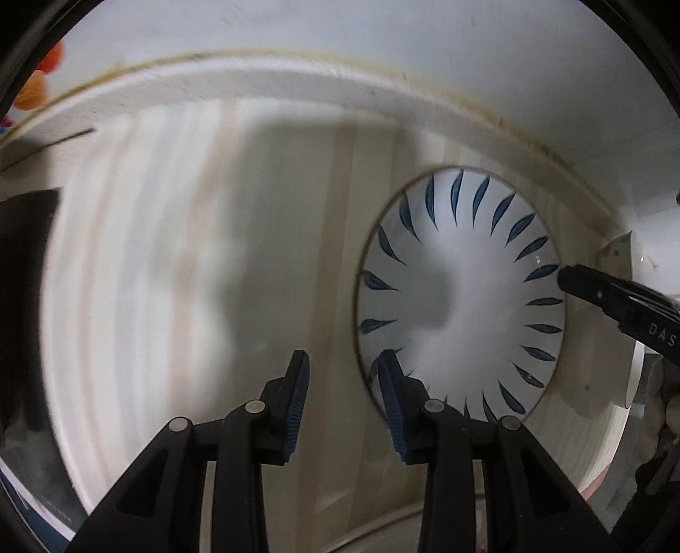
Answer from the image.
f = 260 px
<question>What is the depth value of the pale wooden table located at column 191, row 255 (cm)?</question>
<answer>About 12.1 centimetres.</answer>
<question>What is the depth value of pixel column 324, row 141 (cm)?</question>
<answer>About 13.9 centimetres.</answer>
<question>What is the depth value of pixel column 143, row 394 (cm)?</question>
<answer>About 10.9 centimetres.</answer>
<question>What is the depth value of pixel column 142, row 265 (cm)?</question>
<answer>About 11.4 centimetres.</answer>
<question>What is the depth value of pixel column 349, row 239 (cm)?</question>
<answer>About 13.9 centimetres.</answer>
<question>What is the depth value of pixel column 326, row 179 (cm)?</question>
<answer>About 13.8 centimetres.</answer>
